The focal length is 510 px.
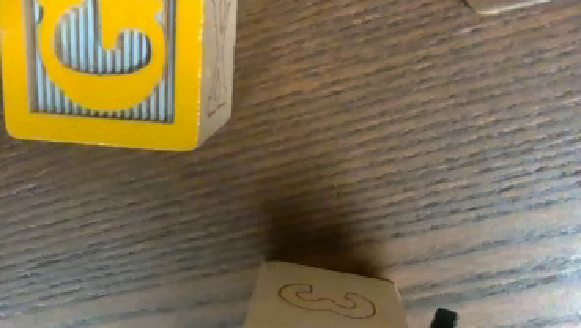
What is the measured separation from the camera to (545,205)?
0.356ft

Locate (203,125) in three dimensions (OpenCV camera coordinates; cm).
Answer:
(-1.4, -0.6, 8.1)

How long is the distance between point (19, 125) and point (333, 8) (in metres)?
0.061

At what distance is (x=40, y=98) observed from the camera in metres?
0.077

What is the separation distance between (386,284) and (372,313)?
1.4 cm

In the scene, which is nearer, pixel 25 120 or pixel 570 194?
pixel 25 120

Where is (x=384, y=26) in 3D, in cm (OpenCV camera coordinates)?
(1.9, -2.7, 10.2)

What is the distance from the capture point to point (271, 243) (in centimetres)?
11.4

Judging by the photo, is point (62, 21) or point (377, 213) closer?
point (62, 21)

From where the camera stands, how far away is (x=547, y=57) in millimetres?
102

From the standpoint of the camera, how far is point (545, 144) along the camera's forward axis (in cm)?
10.6

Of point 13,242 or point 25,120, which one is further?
point 13,242

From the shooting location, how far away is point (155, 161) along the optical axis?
0.363 ft

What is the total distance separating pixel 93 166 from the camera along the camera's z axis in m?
0.112

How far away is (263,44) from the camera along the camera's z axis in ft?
0.342

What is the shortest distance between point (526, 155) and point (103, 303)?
0.329 ft

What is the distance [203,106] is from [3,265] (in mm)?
75

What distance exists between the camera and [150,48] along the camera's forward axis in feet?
0.246

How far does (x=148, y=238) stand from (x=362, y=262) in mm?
49

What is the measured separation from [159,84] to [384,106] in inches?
1.92

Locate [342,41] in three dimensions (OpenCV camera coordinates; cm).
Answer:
(1.0, -2.4, 10.3)
